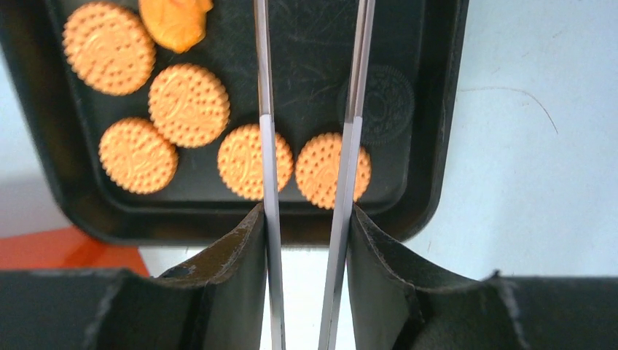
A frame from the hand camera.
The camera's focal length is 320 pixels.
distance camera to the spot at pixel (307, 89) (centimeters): 18.9
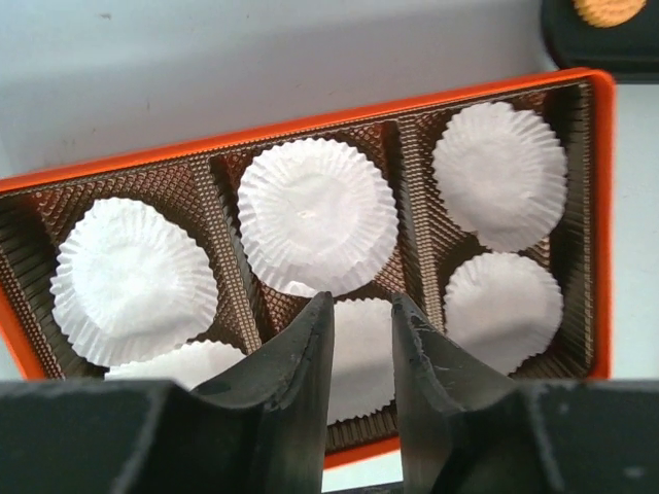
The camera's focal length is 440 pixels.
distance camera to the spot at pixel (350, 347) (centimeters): 29.0
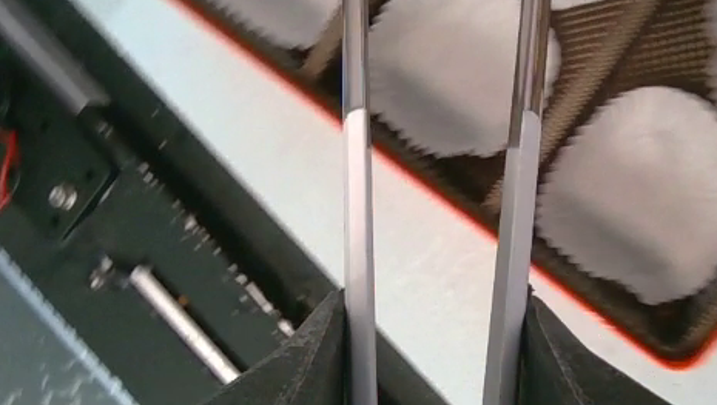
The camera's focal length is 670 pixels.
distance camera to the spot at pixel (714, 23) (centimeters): 26.3
